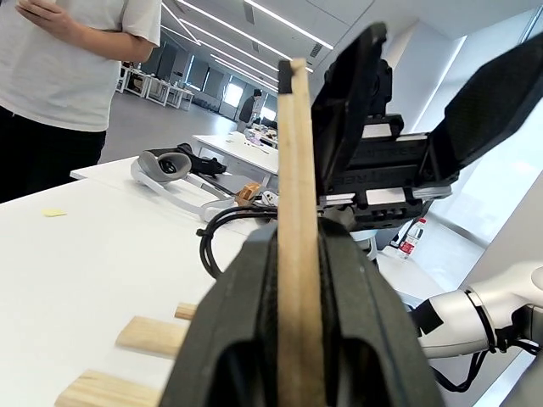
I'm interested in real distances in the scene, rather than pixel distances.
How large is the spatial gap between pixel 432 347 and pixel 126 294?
458mm

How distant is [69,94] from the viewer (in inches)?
33.90

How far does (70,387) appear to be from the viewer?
0.282 m

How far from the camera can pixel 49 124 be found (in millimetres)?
872

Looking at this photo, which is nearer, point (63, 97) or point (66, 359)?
point (66, 359)

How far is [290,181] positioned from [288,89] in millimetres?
36

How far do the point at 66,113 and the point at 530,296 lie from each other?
1271 mm

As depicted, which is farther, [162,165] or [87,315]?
[162,165]

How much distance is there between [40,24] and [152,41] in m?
0.301

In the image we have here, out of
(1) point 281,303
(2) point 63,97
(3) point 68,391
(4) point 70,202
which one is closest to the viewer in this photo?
(1) point 281,303

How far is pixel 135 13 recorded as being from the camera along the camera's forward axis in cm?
83.7

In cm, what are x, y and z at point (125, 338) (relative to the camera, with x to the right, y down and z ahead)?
(-22.4, 16.9, 35.5)

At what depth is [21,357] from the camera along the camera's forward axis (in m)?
0.289

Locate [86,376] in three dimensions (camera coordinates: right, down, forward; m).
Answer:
(-0.236, 0.188, 0.301)

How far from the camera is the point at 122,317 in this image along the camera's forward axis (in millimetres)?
390

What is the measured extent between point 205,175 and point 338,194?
1.019 metres

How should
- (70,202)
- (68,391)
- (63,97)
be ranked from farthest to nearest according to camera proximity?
(63,97) > (70,202) > (68,391)

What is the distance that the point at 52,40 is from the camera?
78.3 cm

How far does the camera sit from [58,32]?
74.8 cm

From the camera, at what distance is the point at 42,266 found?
412 mm

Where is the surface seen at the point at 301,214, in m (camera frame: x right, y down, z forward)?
(0.004, 0.000, 0.077)

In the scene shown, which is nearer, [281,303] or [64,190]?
[281,303]

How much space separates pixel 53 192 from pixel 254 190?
20.88 inches
